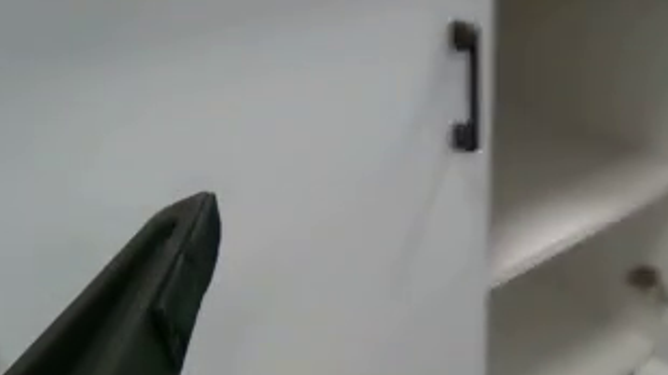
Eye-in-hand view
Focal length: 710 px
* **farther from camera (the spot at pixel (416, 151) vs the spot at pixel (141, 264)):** The spot at pixel (416, 151)
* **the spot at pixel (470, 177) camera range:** 0.60 m
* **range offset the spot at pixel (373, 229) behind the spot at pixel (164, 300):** 0.45 m
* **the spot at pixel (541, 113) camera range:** 0.99 m
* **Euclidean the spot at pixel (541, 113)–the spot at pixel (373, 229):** 0.53 m
